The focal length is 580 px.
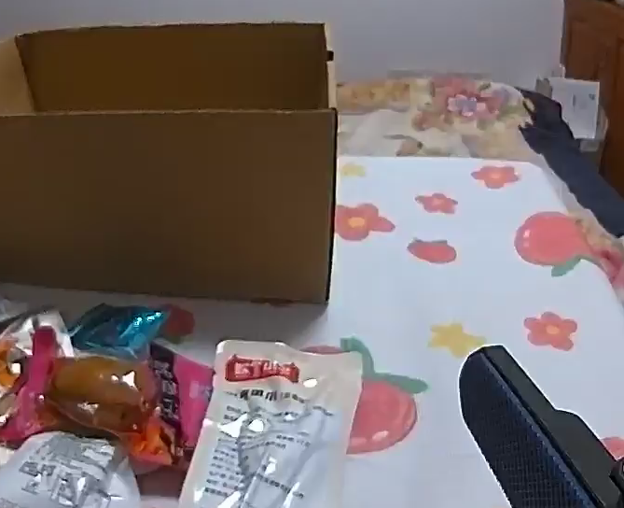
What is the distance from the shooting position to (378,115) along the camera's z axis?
134.5cm

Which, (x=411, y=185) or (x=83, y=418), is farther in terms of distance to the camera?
(x=411, y=185)

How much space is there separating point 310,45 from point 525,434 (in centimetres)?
44.5

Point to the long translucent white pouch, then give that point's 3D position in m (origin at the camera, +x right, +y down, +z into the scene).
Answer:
(262, 503), at (-0.017, 0.100, 0.214)

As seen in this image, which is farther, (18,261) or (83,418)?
(18,261)

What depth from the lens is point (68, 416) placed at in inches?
9.42

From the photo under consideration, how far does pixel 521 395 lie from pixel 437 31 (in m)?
2.267

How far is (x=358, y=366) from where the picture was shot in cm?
29.1

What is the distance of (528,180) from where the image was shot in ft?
1.579

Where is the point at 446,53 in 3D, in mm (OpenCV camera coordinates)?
(560, -784, 2172)

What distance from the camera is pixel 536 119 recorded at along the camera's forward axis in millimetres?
1340

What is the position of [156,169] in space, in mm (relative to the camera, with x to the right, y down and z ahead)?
(-82, -44, 293)

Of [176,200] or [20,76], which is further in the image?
[20,76]

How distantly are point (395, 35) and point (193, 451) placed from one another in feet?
7.018

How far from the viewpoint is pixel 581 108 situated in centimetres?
191.3

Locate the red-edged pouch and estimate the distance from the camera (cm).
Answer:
(57, 503), 19.6 cm

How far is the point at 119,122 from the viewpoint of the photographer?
27.7 cm

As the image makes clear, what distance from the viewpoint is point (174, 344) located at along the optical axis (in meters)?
0.312

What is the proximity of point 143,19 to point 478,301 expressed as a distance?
6.824ft
